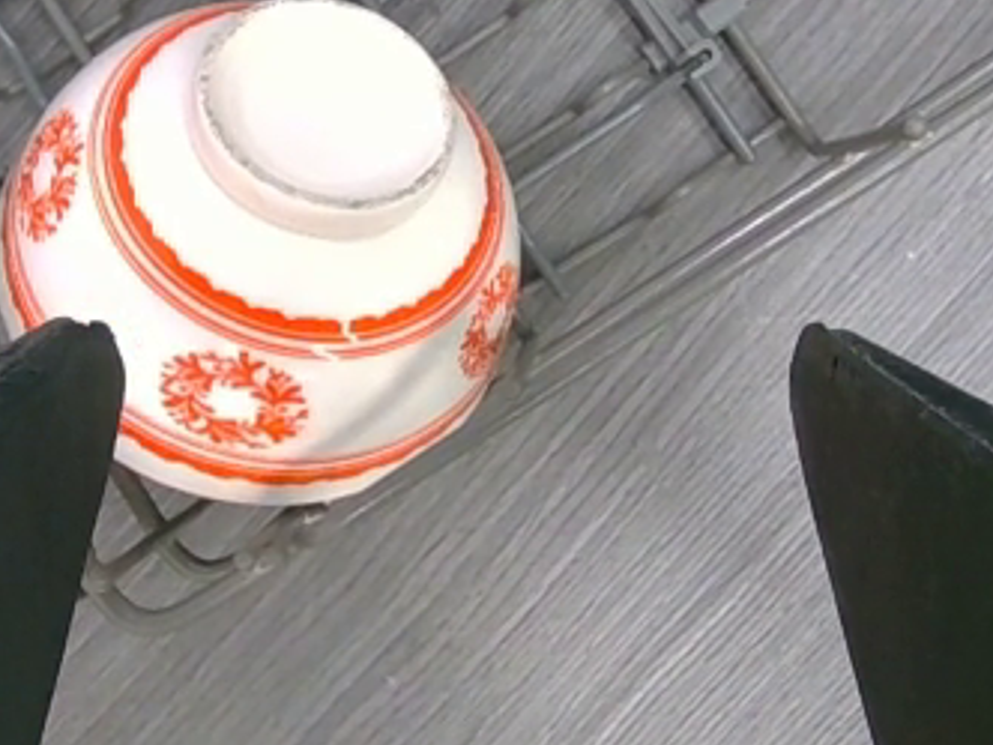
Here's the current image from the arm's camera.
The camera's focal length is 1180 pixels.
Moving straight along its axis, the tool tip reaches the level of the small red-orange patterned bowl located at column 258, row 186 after 0.053 meters.
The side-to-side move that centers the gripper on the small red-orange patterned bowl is 0.034 meters left.
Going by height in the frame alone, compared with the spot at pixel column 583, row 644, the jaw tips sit higher.
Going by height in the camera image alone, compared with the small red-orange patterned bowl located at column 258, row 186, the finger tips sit lower.
